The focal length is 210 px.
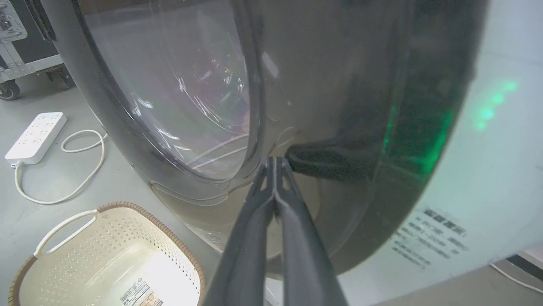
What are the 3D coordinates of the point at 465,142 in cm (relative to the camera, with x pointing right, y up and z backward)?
(7.9, 0.4, -8.1)

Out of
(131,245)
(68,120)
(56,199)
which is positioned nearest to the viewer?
(131,245)

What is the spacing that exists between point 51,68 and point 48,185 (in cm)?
55.2

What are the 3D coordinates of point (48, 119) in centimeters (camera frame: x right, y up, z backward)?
(-83.2, 12.0, -73.7)

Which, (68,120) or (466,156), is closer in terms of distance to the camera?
(466,156)

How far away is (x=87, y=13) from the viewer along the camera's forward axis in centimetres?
25.8

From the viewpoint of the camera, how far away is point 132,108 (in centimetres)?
31.8

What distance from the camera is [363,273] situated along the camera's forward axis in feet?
0.546

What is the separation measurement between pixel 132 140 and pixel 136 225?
10.44 inches

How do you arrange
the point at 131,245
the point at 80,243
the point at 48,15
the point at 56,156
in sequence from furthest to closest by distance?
the point at 56,156
the point at 131,245
the point at 80,243
the point at 48,15

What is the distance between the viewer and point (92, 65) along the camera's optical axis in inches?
11.49

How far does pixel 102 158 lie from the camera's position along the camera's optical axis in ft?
2.223

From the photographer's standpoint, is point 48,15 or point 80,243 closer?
point 48,15

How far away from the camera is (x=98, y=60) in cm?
28.9

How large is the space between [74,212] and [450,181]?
78.5 centimetres

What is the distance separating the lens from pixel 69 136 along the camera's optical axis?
2.383ft

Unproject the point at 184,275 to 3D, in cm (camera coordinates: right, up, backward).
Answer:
(-19.8, -28.7, -47.4)

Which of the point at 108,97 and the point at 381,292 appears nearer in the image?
the point at 381,292

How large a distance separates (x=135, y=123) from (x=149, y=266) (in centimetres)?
36.5

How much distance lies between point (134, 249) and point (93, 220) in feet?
0.459

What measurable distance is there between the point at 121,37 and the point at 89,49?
5.6cm

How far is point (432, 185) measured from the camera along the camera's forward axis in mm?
97

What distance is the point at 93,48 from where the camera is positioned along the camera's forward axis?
28.1 centimetres
